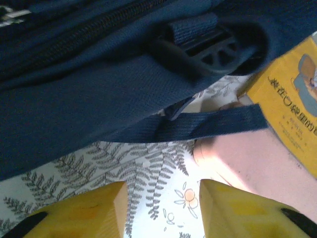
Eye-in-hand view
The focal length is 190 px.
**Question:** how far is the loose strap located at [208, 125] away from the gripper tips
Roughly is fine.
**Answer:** Around 3 inches, I'd say.

